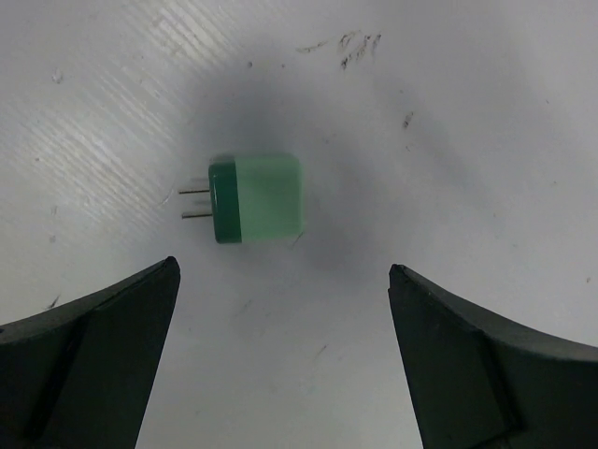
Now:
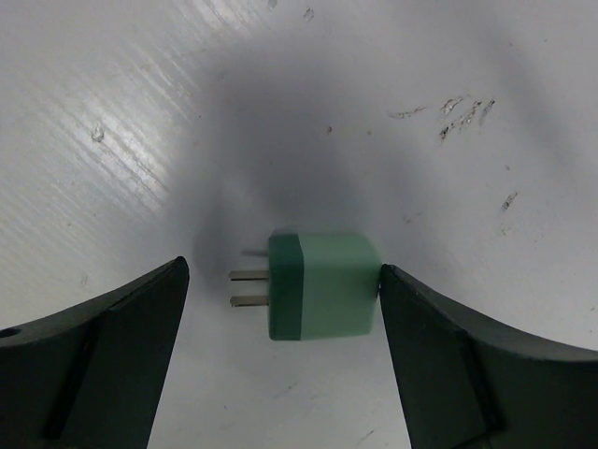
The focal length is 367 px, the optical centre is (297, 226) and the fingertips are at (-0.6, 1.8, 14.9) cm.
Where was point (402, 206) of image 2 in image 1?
[319, 128]
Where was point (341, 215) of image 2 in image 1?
[270, 139]
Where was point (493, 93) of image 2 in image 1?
[379, 28]
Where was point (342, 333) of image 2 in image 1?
[277, 231]
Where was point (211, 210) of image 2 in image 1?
[160, 139]
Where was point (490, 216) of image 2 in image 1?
[393, 134]
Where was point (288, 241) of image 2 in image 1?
[226, 164]
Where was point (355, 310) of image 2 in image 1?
[285, 211]
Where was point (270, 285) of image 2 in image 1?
[212, 199]
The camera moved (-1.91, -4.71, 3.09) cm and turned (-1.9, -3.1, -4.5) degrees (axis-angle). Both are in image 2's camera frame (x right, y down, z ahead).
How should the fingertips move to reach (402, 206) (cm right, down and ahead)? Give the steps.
In image 1: (319, 128)
Lens distortion: small
Without the rotation = (319, 128) rotated by (1.9, 3.1, 4.5) degrees = (348, 117)
Shift in y = 117 - 206 = -89 px
Pixels from centre = 117 - 226 = -109 px
Depth = (focal length * move down - pixels from centre * move ahead) / shift = (367 * (-4.71) - (-109) * 3.09) / (-89) = (-1728.57 - (-336.81)) / (-89) = -1391.76 / (-89) = 15.6 cm
Right of the camera = (x - centre x) * depth / focal length = (402 - 297) * 15.6 / 367 = 4.5 cm
Down from the camera = (y - centre y) * depth / focal length = (206 - 226) * 15.6 / 367 = -0.9 cm
Offset = (right, down, depth) - fingertips = (4.5, -0.9, 15.6) - (-0.6, 1.8, 14.9) = (5.1, -2.7, 0.7) cm
Between the fingers? no
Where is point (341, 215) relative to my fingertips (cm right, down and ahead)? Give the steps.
In image 1: (270, 139)
Lens distortion: small
Without the rotation = (270, 139) rotated by (1.9, 3.1, 4.5) degrees = (297, 125)
Shift in y = 125 - 215 = -90 px
Pixels from centre = 125 - 226 = -101 px
Depth = (focal length * move down - pixels from centre * move ahead) / shift = (367 * (-4.71) - (-101) * 3.09) / (-90) = (-1728.57 - (-312.09)) / (-90) = -1416.48 / (-90) = 15.7 cm
Right of the camera = (x - centre x) * depth / focal length = (341 - 297) * 15.7 / 367 = 1.9 cm
Down from the camera = (y - centre y) * depth / focal length = (215 - 226) * 15.7 / 367 = -0.5 cm
Offset = (right, down, depth) - fingertips = (1.9, -0.5, 15.7) - (-0.6, 1.8, 14.9) = (2.5, -2.3, 0.8) cm
Between the fingers? no
